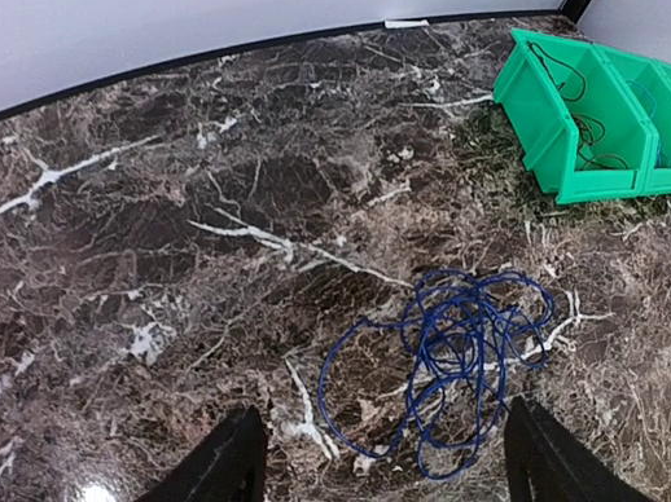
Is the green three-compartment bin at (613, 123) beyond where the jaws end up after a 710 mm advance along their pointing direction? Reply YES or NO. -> NO
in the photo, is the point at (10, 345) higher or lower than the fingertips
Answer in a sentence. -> In the photo, the point at (10, 345) appears higher than the fingertips.
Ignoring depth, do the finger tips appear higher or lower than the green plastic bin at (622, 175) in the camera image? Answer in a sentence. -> The finger tips are lower in the camera image.
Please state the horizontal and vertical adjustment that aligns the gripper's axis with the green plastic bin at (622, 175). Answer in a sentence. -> It's 239 mm right and 56 mm down in the gripper's frame.
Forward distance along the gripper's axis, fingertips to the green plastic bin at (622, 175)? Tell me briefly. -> Looks like 306 mm.
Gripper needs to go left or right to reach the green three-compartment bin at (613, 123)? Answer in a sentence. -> Pretty sure it's right.
